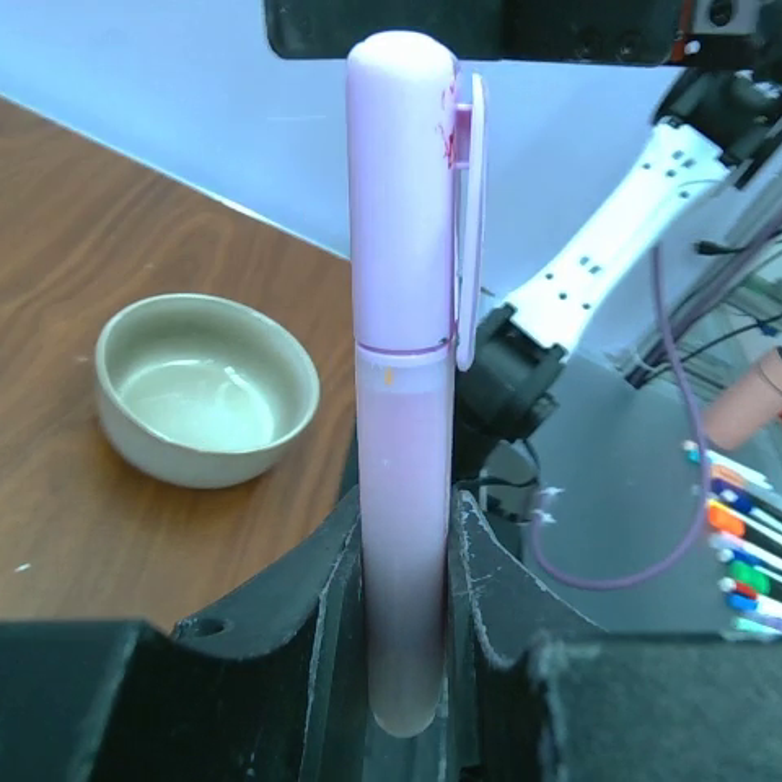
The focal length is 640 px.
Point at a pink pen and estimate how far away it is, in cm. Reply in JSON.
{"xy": [412, 137], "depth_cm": 8.0}
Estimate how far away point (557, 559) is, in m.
0.537
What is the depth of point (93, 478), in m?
0.398
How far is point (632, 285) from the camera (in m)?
0.764
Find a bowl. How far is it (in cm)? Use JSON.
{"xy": [206, 386], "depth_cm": 48.0}
